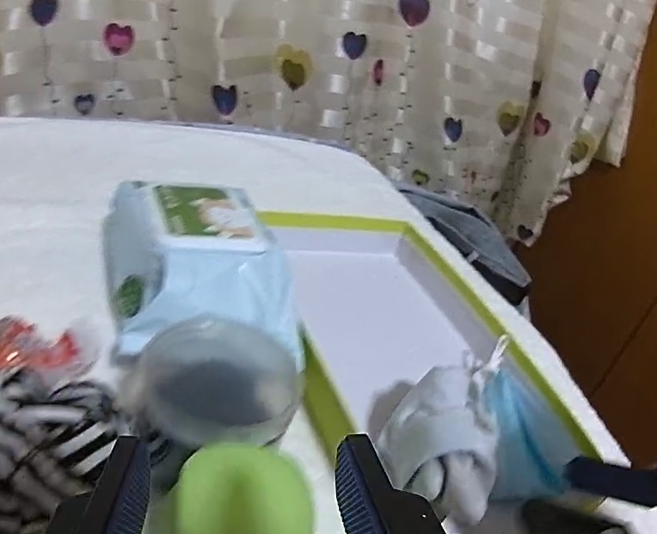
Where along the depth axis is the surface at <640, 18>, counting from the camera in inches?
Close to 33.7 inches.

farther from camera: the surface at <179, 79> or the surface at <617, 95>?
The surface at <617, 95>.

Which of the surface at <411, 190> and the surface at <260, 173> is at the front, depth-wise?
The nearer one is the surface at <260, 173>.

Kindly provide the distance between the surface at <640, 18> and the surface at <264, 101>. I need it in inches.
Somewhere around 30.8 inches.

